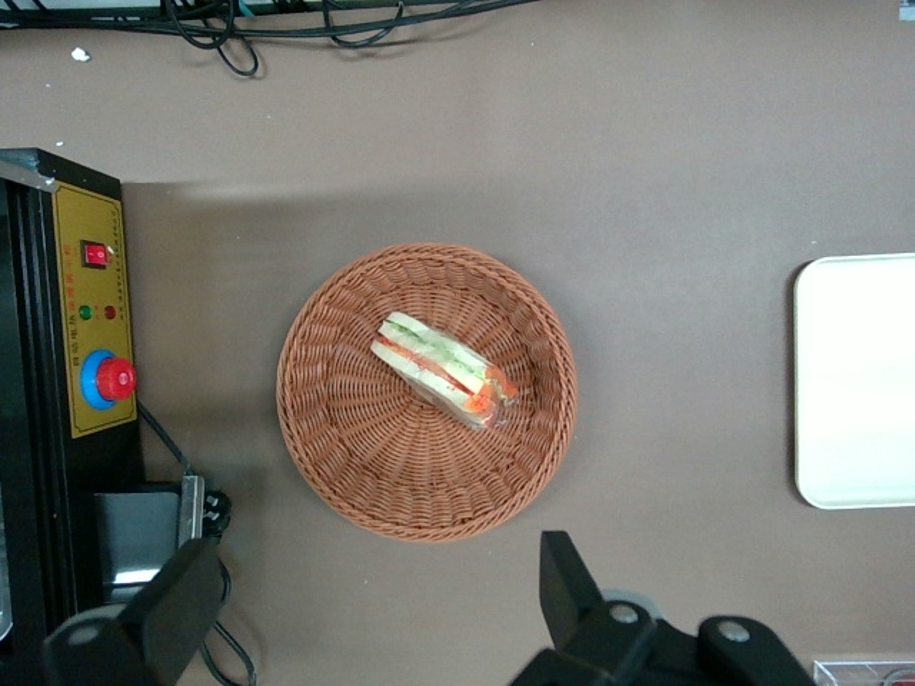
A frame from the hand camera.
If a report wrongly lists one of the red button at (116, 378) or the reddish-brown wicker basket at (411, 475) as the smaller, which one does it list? the reddish-brown wicker basket
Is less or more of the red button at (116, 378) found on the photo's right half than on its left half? less
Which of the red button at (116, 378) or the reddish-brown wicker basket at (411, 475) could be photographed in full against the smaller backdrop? the red button
